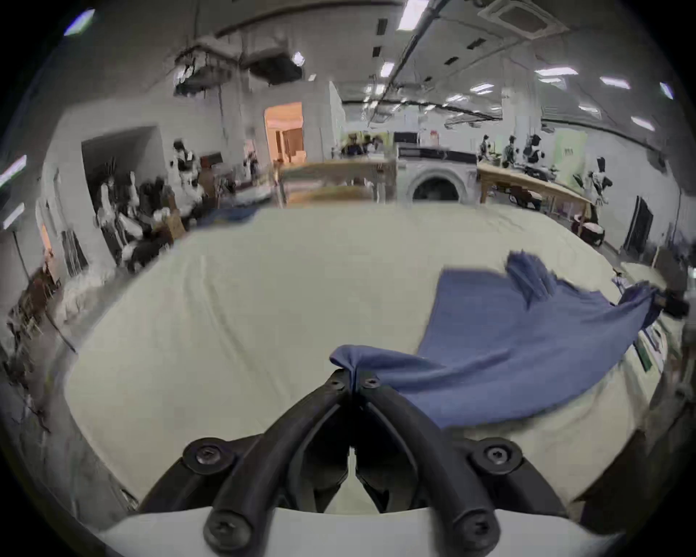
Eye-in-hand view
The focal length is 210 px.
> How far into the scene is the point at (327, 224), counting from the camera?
690mm.
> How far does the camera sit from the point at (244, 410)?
201mm.
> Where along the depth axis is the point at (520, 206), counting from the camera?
3023mm.
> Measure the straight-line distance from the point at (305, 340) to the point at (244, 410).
133mm.
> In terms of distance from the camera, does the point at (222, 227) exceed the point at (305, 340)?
Yes.
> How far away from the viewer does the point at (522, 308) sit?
302mm.
